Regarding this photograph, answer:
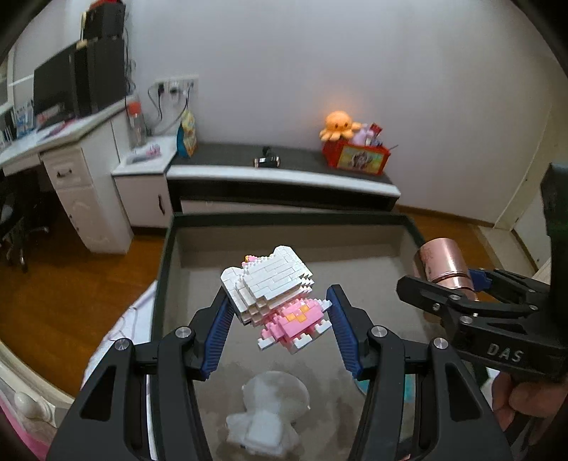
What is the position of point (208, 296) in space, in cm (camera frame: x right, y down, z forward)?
(-6.9, 6.1, 19.9)

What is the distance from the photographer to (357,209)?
42.85 inches

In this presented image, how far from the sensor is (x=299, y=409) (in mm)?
110

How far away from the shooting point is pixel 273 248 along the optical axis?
24.2cm

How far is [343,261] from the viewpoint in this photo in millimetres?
254

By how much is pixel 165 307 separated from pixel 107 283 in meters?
1.093

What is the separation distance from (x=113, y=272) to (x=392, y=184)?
5.267 ft

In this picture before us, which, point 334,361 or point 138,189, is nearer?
point 334,361

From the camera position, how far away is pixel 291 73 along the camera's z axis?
89.5cm

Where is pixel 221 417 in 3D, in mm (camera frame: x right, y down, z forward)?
(-45, 145, 122)

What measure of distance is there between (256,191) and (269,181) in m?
0.084

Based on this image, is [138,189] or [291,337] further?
[138,189]

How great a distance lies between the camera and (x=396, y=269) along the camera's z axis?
0.255 m

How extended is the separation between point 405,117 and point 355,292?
135.7 cm

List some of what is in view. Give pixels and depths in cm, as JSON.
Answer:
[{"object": "dark-rimmed storage box", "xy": [167, 255], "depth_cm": 17.0}, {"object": "white figurine", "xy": [265, 415], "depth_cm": 9.9}, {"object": "cup", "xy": [442, 264], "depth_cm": 12.4}]

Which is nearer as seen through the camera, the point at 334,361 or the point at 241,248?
the point at 334,361

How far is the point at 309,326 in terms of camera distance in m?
0.093

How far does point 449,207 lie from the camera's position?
64.24 inches
